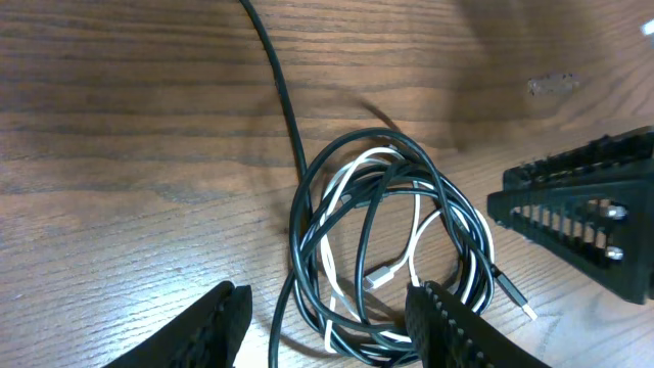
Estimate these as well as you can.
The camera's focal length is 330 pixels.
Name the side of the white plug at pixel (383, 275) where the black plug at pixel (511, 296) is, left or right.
Right

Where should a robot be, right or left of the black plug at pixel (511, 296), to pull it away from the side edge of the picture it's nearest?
Left

